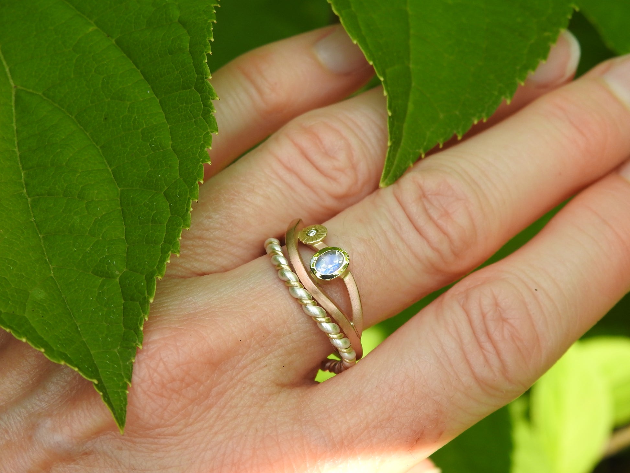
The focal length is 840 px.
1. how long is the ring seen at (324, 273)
About 20 mm
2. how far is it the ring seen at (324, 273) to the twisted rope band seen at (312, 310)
About 5 mm
